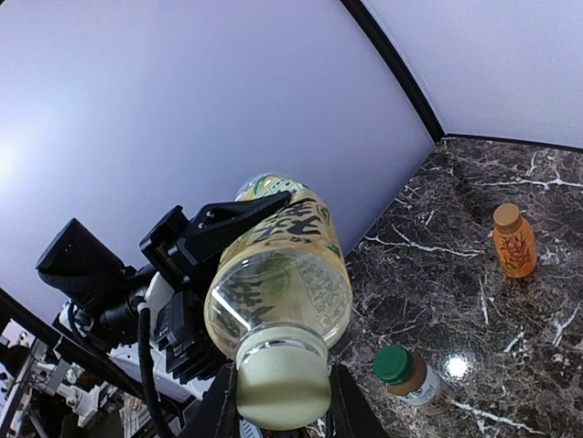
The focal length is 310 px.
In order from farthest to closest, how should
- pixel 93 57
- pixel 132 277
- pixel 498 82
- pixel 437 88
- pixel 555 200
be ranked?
pixel 437 88
pixel 498 82
pixel 93 57
pixel 555 200
pixel 132 277

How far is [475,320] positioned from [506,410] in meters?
0.150

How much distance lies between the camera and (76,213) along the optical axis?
49.9 cm

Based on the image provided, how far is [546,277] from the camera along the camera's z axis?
0.351 metres

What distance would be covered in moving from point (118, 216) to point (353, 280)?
19.16 inches

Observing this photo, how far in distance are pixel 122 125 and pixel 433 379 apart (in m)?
0.621

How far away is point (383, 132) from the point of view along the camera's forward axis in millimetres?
730

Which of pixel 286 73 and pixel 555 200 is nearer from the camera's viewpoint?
pixel 555 200

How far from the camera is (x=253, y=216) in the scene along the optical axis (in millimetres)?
199

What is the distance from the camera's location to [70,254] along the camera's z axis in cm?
20.4

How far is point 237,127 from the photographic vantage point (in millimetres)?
590

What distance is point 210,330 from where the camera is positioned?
124mm

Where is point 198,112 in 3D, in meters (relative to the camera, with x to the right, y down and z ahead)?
(-0.176, -0.202, 0.553)

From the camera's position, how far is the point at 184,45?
0.508m

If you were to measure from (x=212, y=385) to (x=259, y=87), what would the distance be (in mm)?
597

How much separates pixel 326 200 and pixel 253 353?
0.630 m

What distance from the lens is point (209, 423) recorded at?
0.061m

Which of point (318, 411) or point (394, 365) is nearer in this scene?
point (318, 411)

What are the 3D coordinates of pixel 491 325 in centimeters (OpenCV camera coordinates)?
(29.1, 15.3, 37.3)

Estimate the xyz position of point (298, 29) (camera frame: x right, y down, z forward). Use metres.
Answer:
(0.018, -0.403, 0.587)

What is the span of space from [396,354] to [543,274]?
285 mm

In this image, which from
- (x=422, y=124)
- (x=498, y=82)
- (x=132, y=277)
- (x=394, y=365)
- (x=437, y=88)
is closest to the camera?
(x=132, y=277)

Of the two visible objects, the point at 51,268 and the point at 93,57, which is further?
the point at 93,57
